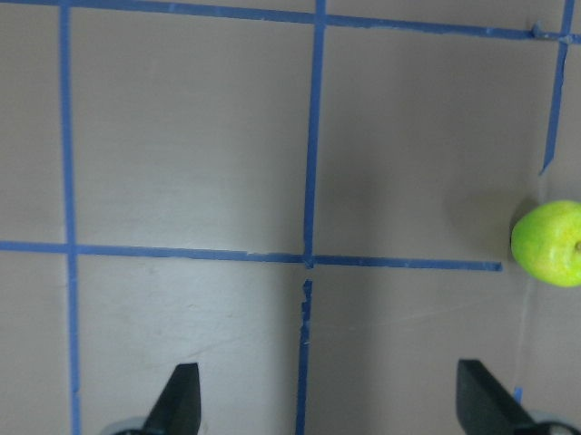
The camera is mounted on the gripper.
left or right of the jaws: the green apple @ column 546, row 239 For the green apple @ column 546, row 239, it's right.
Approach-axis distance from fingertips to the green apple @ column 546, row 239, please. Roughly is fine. Something like 9 inches.
